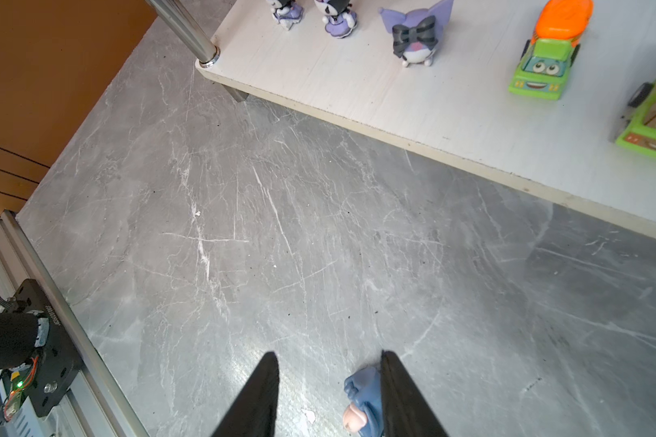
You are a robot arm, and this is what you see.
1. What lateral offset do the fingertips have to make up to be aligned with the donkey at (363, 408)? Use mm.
right by 24
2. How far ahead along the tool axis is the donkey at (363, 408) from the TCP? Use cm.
5.5
